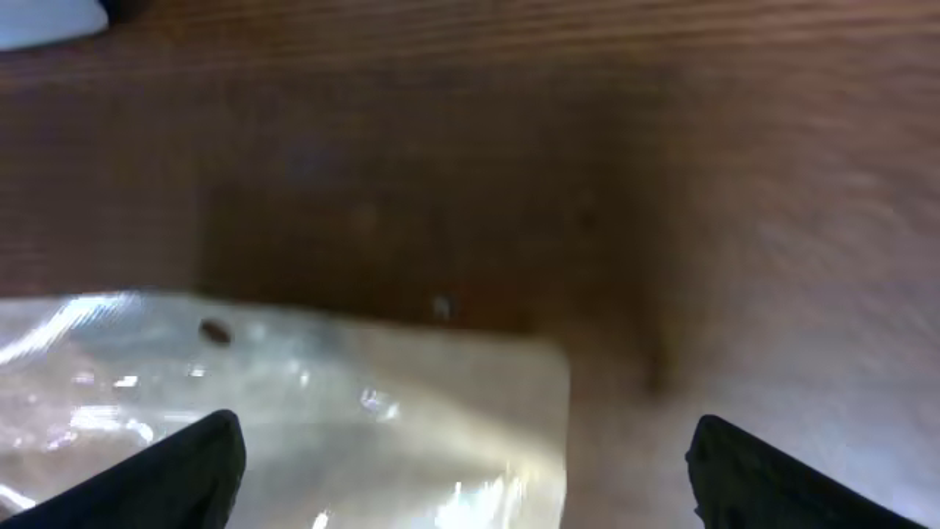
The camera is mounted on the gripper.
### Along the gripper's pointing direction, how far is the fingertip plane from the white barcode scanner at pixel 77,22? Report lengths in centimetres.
7.7

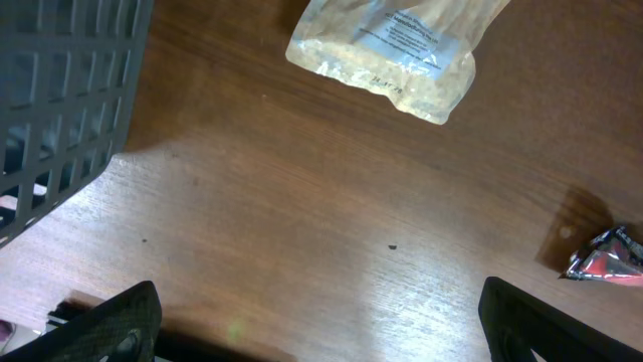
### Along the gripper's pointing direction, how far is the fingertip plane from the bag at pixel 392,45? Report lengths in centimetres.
18.5

